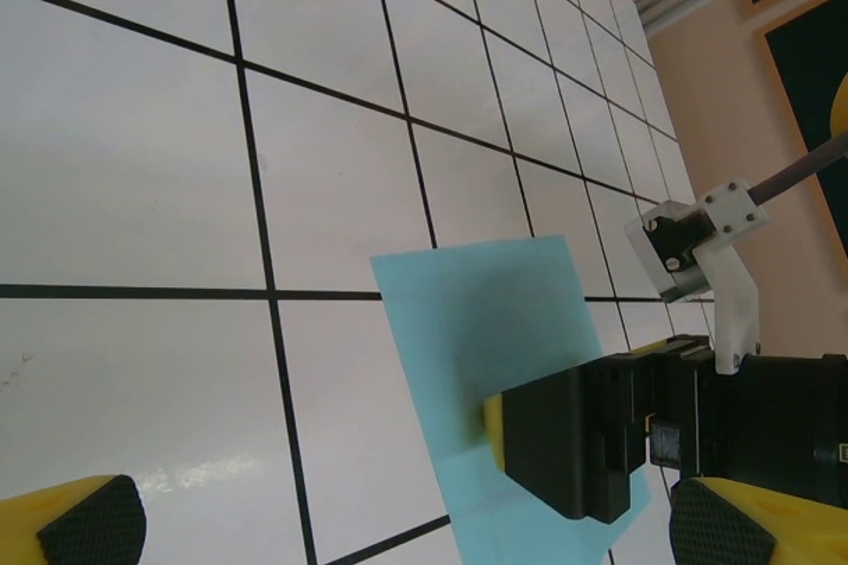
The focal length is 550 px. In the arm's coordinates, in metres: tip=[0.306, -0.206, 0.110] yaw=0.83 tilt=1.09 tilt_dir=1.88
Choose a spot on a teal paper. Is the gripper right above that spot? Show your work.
Teal paper: at (490, 318)
Where the gripper would land: (165, 519)
Error right in the image ≈ 0.157 m
Error up in the image ≈ 0.107 m
Image right, in the arm's axes = (cos(yaw), sin(yaw)) = (cos(0.83), sin(0.83)) = (0.675, 0.738)
Image up, in the arm's axes = (-sin(yaw), cos(yaw)) = (-0.738, 0.675)
Move = error right * image right + error up * image up = 0.157 * (0.675, 0.738) + 0.107 * (-0.738, 0.675) = (0.027, 0.188) m
Target = tip + move = (0.306, -0.206) + (0.027, 0.188) = (0.333, -0.018) m
Length of the move = sqrt(0.027^2 + 0.188^2) = 0.190 m
Lined up (within 0.02 m)? 0.190 >= 0.02, so no
